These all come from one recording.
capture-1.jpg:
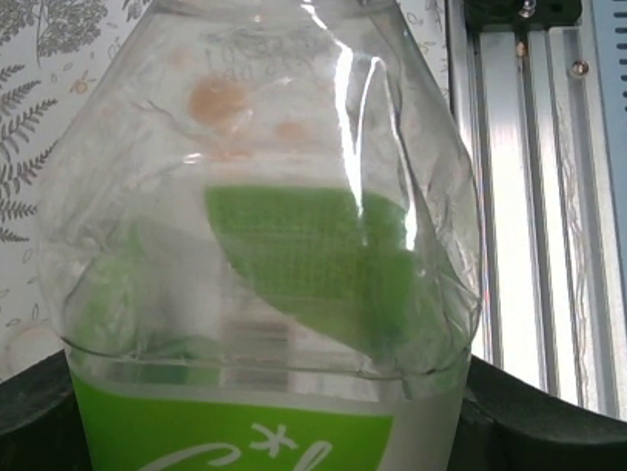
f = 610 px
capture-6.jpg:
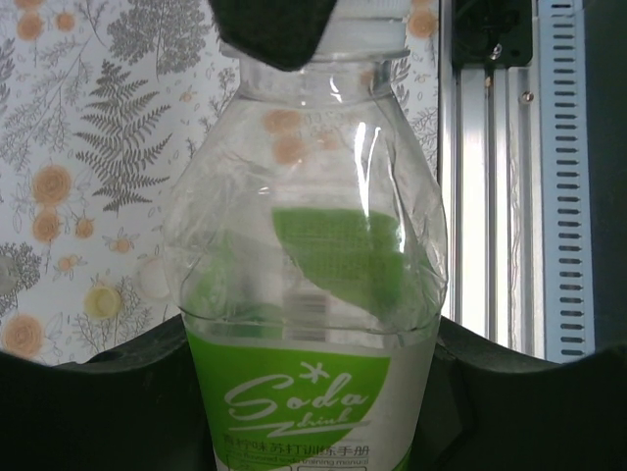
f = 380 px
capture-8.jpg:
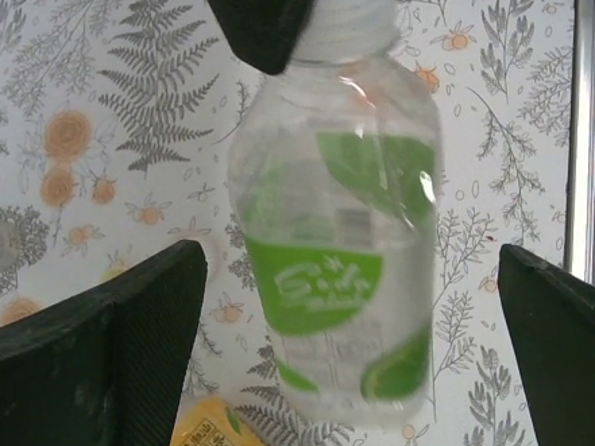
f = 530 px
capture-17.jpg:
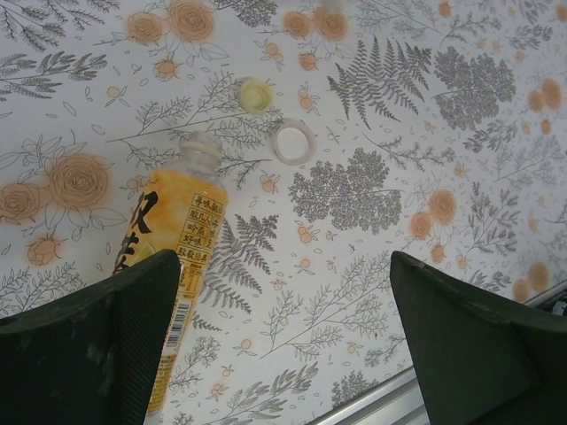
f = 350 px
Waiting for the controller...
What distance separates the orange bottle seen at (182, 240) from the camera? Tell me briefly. Close to 22.8 centimeters.
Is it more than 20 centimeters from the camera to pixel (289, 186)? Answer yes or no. Yes
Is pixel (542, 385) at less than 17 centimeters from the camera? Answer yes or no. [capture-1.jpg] No
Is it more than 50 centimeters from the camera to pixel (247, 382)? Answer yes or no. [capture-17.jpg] No
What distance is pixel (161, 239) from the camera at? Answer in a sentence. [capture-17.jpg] Its depth is about 22.4 centimeters.
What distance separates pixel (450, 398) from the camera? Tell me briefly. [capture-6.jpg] About 7.3 centimeters from the camera.
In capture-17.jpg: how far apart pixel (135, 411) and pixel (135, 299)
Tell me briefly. Approximately 3.4 centimeters.
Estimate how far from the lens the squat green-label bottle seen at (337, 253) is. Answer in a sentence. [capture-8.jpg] The squat green-label bottle seen at (337, 253) sits about 13.8 centimeters away.
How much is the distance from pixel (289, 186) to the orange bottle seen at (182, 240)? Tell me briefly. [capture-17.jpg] 13.1 centimeters
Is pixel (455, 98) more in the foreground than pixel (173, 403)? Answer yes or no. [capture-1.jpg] No
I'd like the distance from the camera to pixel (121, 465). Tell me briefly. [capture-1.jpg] 7.7 centimeters.
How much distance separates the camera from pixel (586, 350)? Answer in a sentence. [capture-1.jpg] That's 35.2 centimeters.
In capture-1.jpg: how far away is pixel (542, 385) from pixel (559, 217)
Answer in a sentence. They're about 9.9 centimeters apart.
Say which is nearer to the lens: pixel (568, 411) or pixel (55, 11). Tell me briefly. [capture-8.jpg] Going with pixel (568, 411).
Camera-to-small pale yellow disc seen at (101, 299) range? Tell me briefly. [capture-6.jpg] Around 35.7 centimeters.
